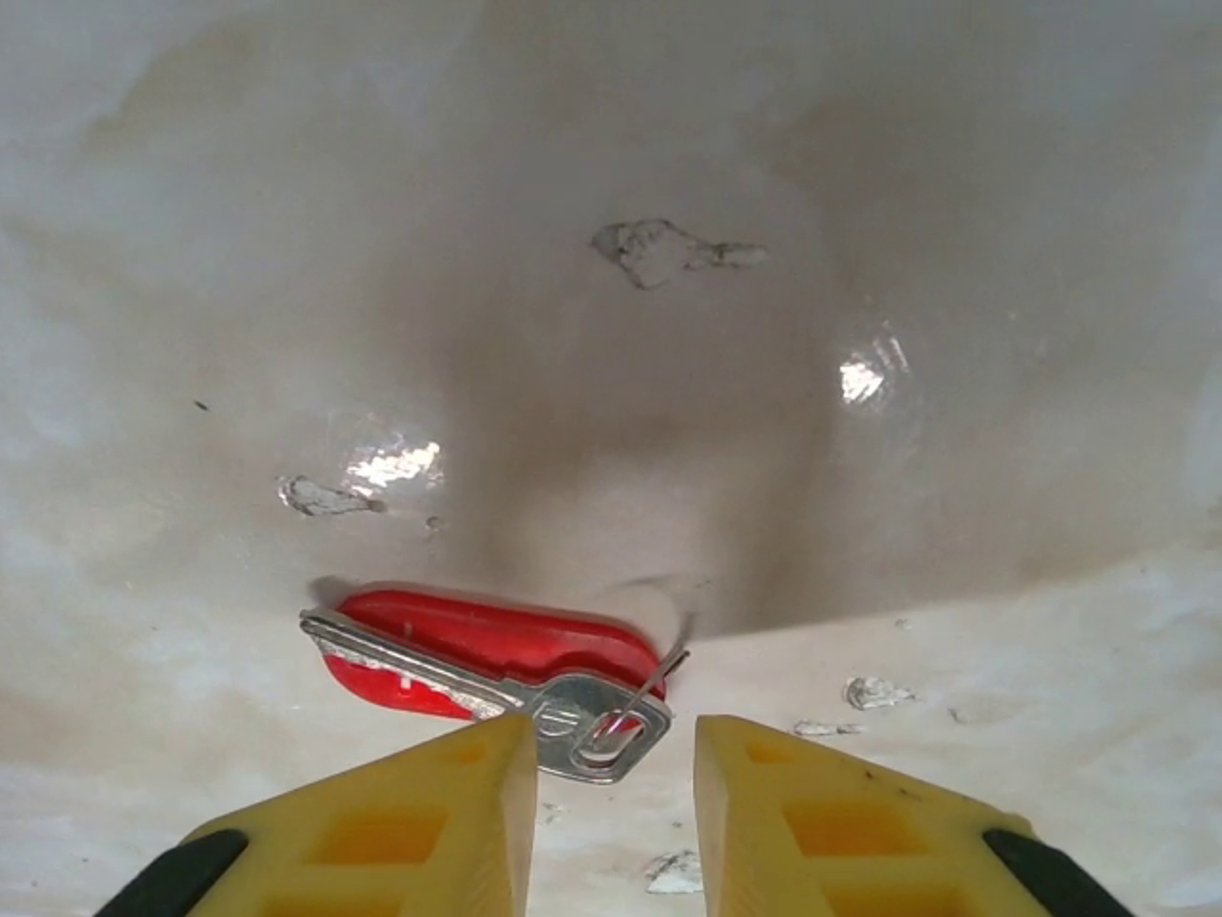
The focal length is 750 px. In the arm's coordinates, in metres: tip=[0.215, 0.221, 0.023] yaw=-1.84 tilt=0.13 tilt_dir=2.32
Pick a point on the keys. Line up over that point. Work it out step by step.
Keys: at (487, 646)
Going straight down, the gripper lands at: (622, 664)
Error right in the picture ~ -0.019 m
Error up in the picture ~ 0.002 m
Picture right, in the arm's axes = (cos(yaw), sin(yaw)) = (cos(-1.84), sin(-1.84)) = (-0.266, -0.964)
Picture up, in the arm's axes = (-sin(yaw), cos(yaw)) = (0.964, -0.266)
Move = error right * picture right + error up * picture up = -0.019 * (-0.266, -0.964) + 0.002 * (0.964, -0.266) = (0.007, 0.018) m
Target = tip + move = (0.215, 0.221) + (0.007, 0.018) = (0.222, 0.239) m
Distance to move = sqrt(0.007**2 + 0.018**2) = 0.019 m
Lined up before the move (within 0.02 m)? 0.019 < 0.02, so yes
